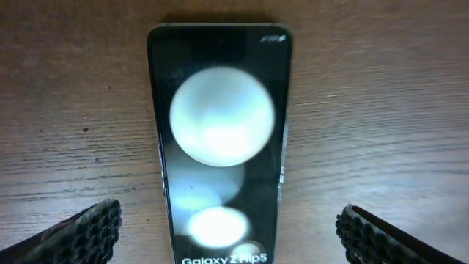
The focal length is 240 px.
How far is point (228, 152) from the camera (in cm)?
14.0
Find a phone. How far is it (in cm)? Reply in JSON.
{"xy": [218, 63], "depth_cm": 12.2}
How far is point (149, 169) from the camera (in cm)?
15.0
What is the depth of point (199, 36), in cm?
11.7
